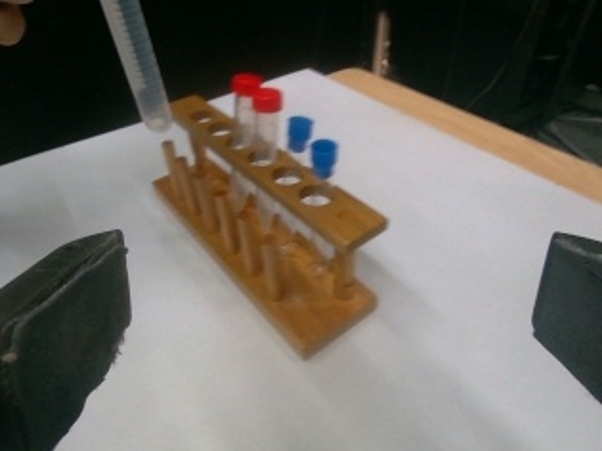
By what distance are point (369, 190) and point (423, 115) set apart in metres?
0.214

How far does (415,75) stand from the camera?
5.214 ft

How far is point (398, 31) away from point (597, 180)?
128.3 cm

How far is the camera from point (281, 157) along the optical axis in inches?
11.80

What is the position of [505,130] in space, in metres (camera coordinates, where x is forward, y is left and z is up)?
(0.529, -0.257, 0.119)

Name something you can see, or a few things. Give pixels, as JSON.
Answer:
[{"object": "rack", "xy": [270, 218]}]

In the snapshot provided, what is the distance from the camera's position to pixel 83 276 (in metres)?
0.068

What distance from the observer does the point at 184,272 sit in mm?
335

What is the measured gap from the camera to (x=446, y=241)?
35.3 centimetres

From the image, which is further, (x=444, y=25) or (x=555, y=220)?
(x=444, y=25)

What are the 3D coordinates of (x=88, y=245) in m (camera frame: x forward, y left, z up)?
(0.077, 0.040, -0.004)

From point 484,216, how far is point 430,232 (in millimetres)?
55

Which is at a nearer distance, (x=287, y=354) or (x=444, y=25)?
(x=287, y=354)

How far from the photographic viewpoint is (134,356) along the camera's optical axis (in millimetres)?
277

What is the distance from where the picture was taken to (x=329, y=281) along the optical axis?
30.3cm

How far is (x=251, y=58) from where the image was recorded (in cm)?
135.0

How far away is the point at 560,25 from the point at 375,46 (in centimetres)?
68.6

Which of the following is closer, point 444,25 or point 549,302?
point 549,302
